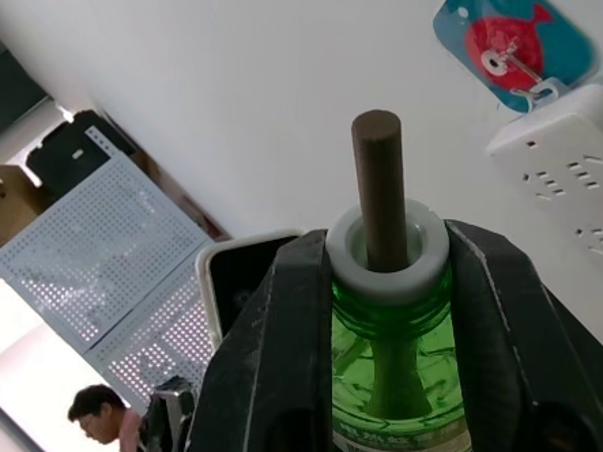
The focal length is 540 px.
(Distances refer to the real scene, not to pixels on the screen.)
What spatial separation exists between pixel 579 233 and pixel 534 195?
31 mm

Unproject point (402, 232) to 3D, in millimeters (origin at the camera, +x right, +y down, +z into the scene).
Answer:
(16, 1, 86)

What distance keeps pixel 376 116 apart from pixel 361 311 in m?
0.033

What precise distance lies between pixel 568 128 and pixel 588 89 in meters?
0.019

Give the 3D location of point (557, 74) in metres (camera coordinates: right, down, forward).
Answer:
(0.123, -0.073, 0.243)

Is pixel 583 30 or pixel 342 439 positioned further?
pixel 583 30

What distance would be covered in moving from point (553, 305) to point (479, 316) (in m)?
0.010

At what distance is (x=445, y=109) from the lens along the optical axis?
336mm

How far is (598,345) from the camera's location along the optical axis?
0.066 m

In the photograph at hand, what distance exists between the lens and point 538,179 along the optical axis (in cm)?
26.5

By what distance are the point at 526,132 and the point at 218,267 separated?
0.157 m

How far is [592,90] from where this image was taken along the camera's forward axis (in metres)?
0.212

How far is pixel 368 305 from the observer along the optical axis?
0.292 ft

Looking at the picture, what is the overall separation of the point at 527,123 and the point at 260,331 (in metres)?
0.223

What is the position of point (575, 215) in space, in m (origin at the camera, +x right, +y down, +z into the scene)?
(0.142, -0.005, 0.266)

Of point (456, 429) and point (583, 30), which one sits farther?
point (583, 30)

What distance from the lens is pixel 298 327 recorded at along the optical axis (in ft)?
0.230

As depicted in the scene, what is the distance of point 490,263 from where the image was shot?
75 millimetres

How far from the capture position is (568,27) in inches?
8.75

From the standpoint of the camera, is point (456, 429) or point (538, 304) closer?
point (538, 304)

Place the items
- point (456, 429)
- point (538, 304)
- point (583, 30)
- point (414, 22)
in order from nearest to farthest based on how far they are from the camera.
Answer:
point (538, 304) → point (456, 429) → point (583, 30) → point (414, 22)

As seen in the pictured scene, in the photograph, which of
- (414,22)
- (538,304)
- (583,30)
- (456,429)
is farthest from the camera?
(414,22)

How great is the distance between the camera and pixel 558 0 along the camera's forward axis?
0.709 feet
